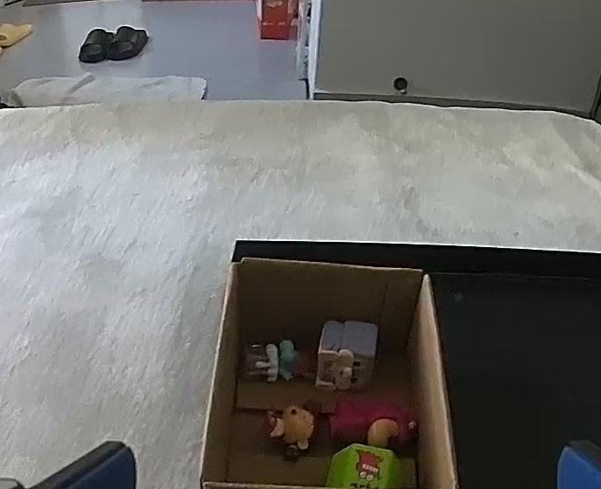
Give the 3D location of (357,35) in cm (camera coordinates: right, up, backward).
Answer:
(14.8, 57.5, -171.4)

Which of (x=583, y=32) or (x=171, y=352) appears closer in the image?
(x=171, y=352)

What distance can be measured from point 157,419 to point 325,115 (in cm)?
54.1

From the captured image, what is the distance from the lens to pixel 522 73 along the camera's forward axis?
1.77m

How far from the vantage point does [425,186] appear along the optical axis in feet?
2.47

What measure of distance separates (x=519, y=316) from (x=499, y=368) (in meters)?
0.07

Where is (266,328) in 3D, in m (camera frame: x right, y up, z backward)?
(-0.027, -0.065, -0.501)

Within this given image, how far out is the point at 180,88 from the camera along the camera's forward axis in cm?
193.5

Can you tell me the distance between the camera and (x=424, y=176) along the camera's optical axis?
0.77 m

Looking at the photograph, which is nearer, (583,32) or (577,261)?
(577,261)

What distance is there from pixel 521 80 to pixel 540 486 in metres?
1.58

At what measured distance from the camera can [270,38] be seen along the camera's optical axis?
229.4 cm

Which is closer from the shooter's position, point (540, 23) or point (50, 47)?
point (540, 23)

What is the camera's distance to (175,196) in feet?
2.37

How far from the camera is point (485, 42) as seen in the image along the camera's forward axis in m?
1.72

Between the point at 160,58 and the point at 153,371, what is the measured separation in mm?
1872

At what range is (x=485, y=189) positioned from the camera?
752mm

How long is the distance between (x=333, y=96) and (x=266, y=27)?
611mm

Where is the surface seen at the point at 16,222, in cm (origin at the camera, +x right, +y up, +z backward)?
(-31.9, 2.9, -67.9)

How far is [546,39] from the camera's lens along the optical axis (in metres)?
1.70

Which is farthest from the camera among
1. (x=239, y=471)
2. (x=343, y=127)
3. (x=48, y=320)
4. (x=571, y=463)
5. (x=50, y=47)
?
(x=50, y=47)

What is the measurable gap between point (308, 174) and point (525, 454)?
433mm

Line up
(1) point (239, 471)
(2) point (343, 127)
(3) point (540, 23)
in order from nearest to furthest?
(1) point (239, 471) → (2) point (343, 127) → (3) point (540, 23)
